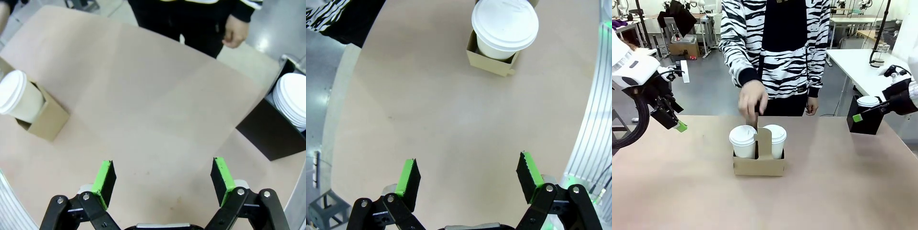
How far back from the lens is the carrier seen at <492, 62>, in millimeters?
293

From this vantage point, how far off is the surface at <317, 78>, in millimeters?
1420

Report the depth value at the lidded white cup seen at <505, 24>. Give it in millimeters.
192

